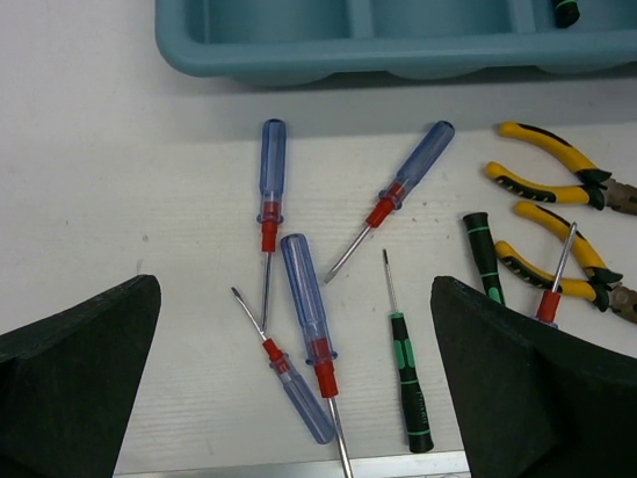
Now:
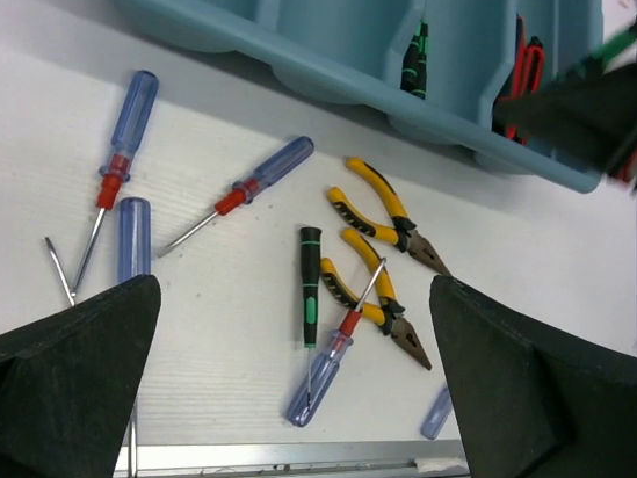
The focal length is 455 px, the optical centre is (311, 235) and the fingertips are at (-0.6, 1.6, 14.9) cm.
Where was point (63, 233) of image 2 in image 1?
[244, 281]
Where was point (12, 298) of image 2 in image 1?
[220, 343]
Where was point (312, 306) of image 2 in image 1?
[496, 297]
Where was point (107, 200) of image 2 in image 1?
[268, 243]
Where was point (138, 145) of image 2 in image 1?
[282, 187]
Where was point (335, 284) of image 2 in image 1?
[520, 267]
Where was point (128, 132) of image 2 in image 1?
[270, 179]
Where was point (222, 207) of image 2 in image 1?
[373, 219]
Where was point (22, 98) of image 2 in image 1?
[187, 179]
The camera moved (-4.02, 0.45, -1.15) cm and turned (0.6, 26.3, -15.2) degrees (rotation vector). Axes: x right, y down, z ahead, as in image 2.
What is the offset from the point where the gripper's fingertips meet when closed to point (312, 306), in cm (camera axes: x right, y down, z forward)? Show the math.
In image 1: (496, 297)
Lens distortion: small
With the camera's turn undone = (496, 297) rotated by (-0.6, -26.3, 15.2) degrees = (259, 314)
Shift in x = 259 - 312 = -53 px
Pixels from centre = 259 - 311 = -52 px
Depth = (focal length * move right - pixels from centre * move ahead) / shift = (455 * (-4.02) - (-52) * (-1.15)) / (-53) = (-1829.1 - 59.8) / (-53) = -1888.9 / (-53) = 35.6 cm
Right of the camera = (x - centre x) * depth / focal length = (312 - 311) * 35.6 / 455 = 0.1 cm
Down from the camera = (y - centre y) * depth / focal length = (306 - 235) * 35.6 / 455 = 5.6 cm
From the fingertips = (right, down, depth) - fingertips = (0.1, 5.6, 35.6) - (-0.6, 1.6, 14.9) = (0.7, 4.0, 20.7) cm
Between the fingers? no
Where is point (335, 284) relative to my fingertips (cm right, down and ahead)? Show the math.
In image 1: (520, 267)
Lens distortion: small
With the camera's turn undone = (520, 267) rotated by (-0.6, -26.3, 15.2) degrees = (286, 292)
Shift in x = 286 - 335 = -49 px
Pixels from centre = 286 - 311 = -25 px
Depth = (focal length * move right - pixels from centre * move ahead) / shift = (455 * (-4.02) - (-25) * (-1.15)) / (-49) = (-1829.1 - 28.75) / (-49) = -1857.85 / (-49) = 37.9 cm
Right of the camera = (x - centre x) * depth / focal length = (335 - 311) * 37.9 / 455 = 2.0 cm
Down from the camera = (y - centre y) * depth / focal length = (284 - 235) * 37.9 / 455 = 4.1 cm
From the fingertips = (right, down, depth) - fingertips = (2.0, 4.1, 37.9) - (-0.6, 1.6, 14.9) = (2.6, 2.5, 23.0) cm
Between the fingers? no
